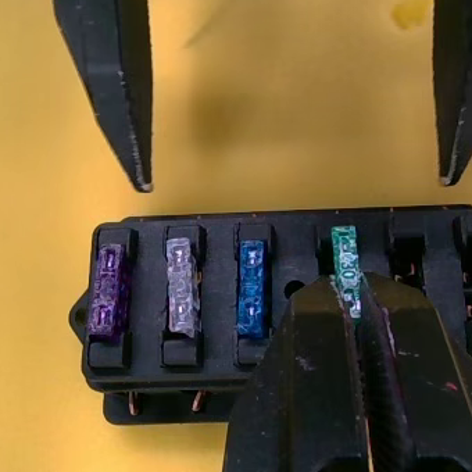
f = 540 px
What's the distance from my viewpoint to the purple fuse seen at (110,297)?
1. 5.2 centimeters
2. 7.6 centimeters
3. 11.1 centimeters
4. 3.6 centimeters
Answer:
3
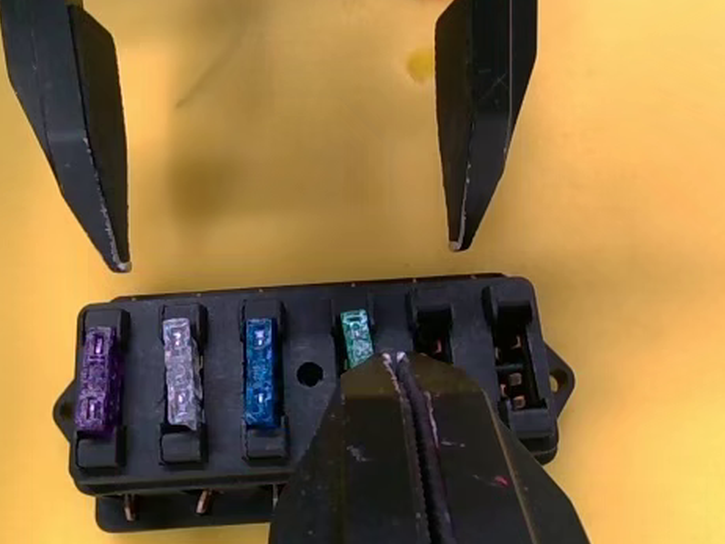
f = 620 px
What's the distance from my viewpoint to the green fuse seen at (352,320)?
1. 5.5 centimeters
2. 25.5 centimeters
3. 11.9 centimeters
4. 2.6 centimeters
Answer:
3
